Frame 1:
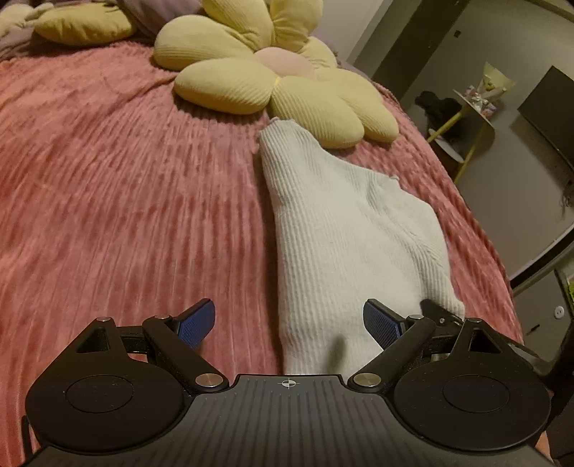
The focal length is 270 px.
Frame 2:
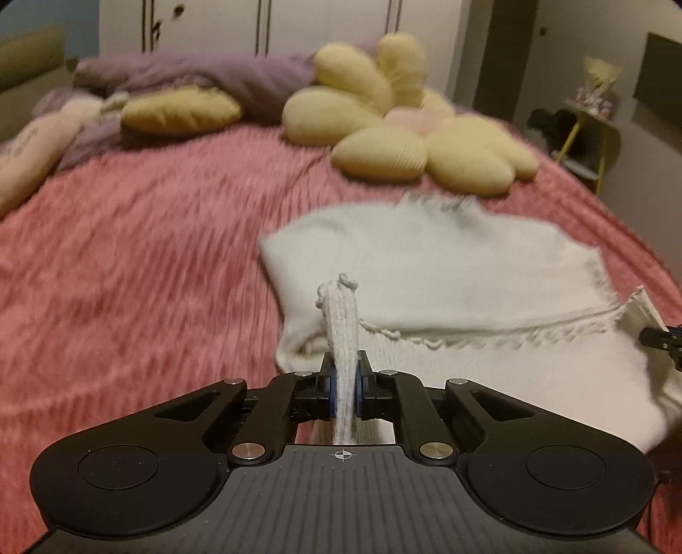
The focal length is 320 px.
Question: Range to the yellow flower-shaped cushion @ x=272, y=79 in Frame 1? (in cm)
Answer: ~38.5 cm

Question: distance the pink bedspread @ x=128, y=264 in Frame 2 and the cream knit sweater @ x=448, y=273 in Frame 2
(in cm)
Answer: ~33.8 cm

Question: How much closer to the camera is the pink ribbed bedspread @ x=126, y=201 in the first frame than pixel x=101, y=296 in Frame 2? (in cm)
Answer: 4.3 cm

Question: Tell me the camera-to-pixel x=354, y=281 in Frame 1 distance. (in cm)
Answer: ~19.6 cm

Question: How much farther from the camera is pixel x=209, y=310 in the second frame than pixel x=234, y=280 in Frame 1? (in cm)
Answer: 6.1 cm

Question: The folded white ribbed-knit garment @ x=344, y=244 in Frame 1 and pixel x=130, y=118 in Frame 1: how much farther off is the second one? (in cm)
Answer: ~7.9 cm

